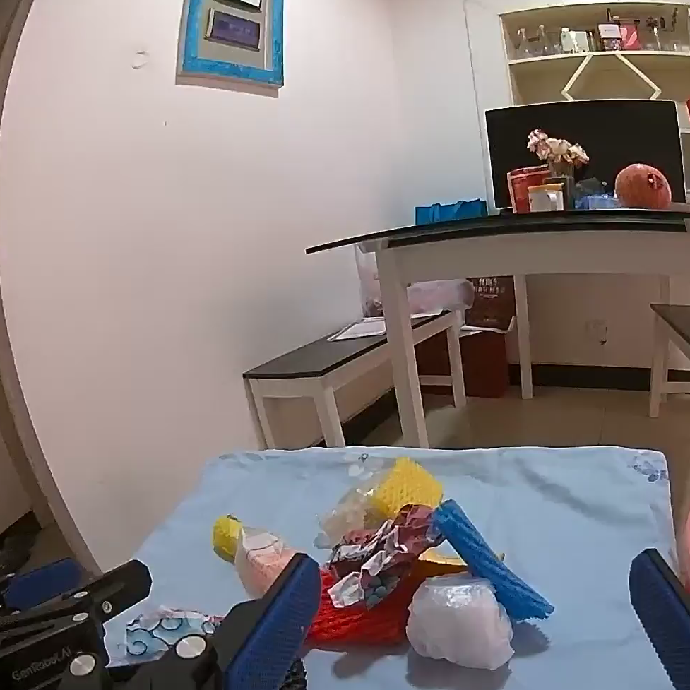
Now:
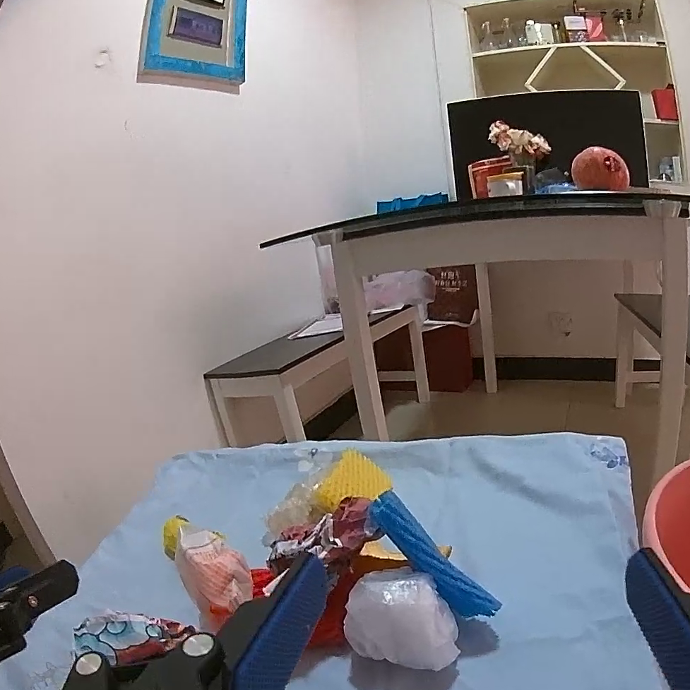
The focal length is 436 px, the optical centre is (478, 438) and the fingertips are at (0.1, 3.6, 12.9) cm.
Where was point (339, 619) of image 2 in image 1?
[399, 619]
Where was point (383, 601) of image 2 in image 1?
[447, 604]
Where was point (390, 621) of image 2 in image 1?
[453, 623]
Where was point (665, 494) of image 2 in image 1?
out of view
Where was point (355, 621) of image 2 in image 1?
[419, 622]
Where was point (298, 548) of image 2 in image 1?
[361, 552]
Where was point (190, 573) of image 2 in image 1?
[251, 574]
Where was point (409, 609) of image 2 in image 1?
[472, 612]
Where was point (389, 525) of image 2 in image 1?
[453, 532]
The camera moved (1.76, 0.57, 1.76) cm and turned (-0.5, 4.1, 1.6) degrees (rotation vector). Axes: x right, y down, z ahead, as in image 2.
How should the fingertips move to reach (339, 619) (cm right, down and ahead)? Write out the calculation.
Match in image 1: (399, 619)
Lens distortion: too large to triangulate
Estimated depth ≈ 23.6 cm
Right of the camera ≈ -8.4 cm
Down from the camera ≈ 10.8 cm
Offset = (right, down, depth) - fingertips = (-8.4, 10.8, 23.6) - (0.1, 3.6, 12.9) = (-8.5, 7.2, 10.7) cm
Between the fingers? no
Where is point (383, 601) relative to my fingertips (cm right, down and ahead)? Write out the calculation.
Match in image 1: (447, 604)
Lens distortion: too large to triangulate
Estimated depth ≈ 20.3 cm
Right of the camera ≈ -4.8 cm
Down from the camera ≈ 8.1 cm
Offset = (right, down, depth) - fingertips = (-4.8, 8.1, 20.3) - (0.1, 3.6, 12.9) = (-4.9, 4.5, 7.4) cm
Between the fingers? no
